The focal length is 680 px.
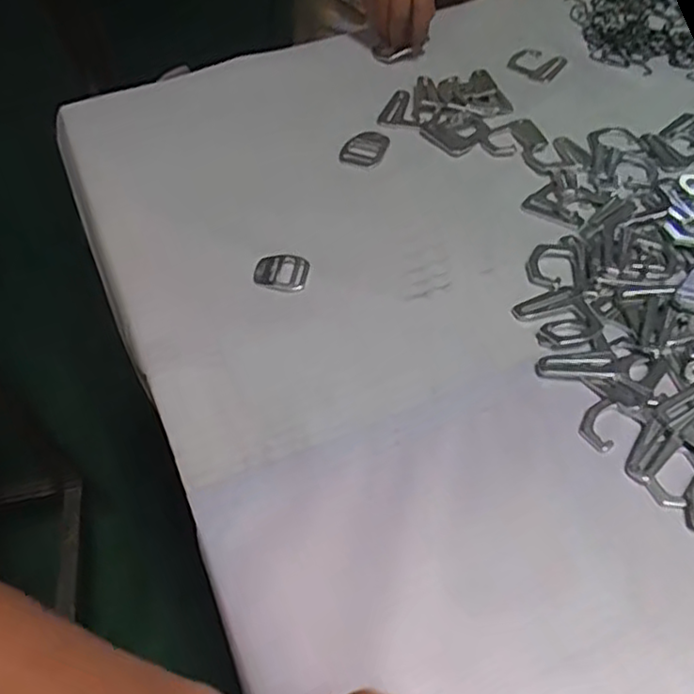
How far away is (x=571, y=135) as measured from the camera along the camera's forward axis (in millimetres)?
596

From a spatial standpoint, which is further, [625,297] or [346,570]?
[625,297]

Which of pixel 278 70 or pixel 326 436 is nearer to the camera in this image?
pixel 326 436

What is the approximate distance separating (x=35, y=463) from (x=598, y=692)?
3.360 ft

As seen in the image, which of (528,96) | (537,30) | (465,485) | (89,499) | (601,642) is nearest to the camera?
(601,642)

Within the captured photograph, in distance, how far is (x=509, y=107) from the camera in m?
0.62

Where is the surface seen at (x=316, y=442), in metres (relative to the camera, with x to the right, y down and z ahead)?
(-0.018, 0.057, 0.407)

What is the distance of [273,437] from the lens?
1.349 feet

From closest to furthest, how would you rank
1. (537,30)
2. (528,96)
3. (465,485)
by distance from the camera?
(465,485)
(528,96)
(537,30)

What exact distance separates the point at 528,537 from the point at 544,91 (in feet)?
1.53

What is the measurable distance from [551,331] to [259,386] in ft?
0.64

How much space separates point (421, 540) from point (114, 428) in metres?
0.89

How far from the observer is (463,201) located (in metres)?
0.55

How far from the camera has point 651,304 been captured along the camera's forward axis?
455 millimetres

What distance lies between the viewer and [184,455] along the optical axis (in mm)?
405

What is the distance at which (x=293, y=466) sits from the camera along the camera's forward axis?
1.292ft

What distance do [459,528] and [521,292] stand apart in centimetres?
18.5

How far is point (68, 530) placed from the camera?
1161mm

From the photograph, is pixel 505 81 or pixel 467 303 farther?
pixel 505 81

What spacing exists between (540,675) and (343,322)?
0.819 ft

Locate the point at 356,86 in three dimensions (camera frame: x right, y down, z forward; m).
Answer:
(0.009, -0.249, 0.649)

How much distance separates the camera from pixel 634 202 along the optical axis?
52.8 centimetres

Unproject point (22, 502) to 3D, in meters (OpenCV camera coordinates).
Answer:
(-0.544, 0.260, 1.137)
